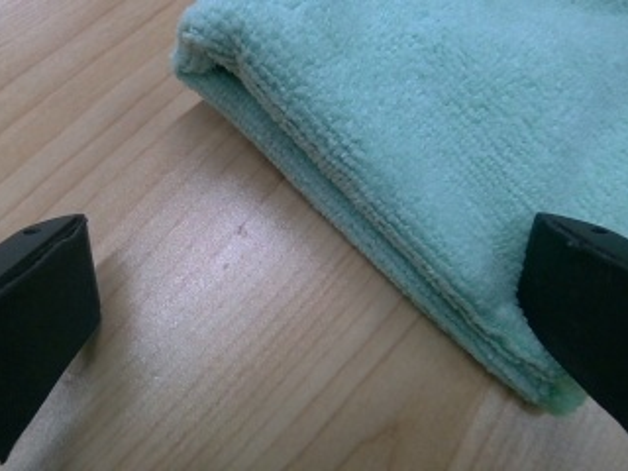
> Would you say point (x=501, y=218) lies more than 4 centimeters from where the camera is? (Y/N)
Y.
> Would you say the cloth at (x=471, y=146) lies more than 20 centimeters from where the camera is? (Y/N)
N.
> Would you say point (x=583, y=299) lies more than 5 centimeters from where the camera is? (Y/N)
Y.
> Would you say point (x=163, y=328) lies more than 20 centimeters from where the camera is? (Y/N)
N.
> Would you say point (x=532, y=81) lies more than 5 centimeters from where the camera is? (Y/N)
Y.
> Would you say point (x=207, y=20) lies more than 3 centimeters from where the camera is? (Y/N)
Y.
